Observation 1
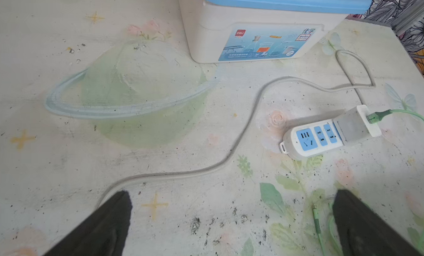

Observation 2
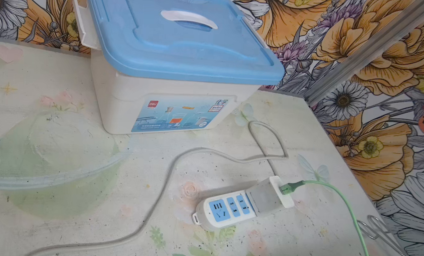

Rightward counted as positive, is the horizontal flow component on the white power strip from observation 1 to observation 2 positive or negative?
Negative.
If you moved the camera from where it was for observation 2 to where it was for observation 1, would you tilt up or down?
Down.
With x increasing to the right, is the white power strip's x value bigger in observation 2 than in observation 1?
No.
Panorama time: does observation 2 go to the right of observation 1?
Yes.
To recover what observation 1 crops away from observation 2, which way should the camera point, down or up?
Up.
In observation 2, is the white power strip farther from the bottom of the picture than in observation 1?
No.
